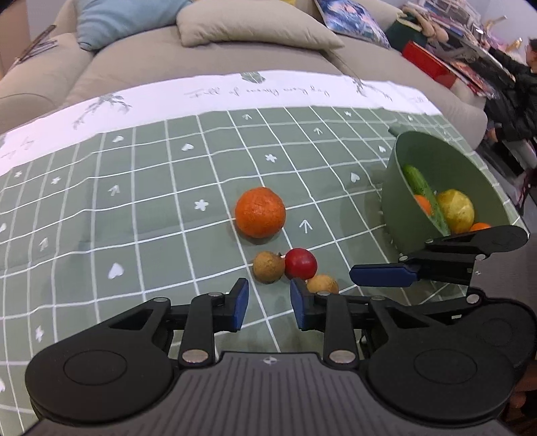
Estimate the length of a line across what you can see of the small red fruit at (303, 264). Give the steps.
Physical size ≈ 2.8 cm
Opposite edges: (284, 264), (317, 264)
Apparent size = 317 − 284 = 33 px
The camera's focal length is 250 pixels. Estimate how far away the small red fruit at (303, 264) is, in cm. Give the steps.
Depth = focal length × physical size ÷ apparent size = 250 × 2.8 ÷ 33 = 21.2 cm
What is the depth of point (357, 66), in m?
0.61
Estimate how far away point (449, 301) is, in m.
0.10
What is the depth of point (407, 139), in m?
0.26
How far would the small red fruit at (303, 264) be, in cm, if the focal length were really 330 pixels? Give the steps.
Depth = focal length × physical size ÷ apparent size = 330 × 2.8 ÷ 33 = 28.0 cm
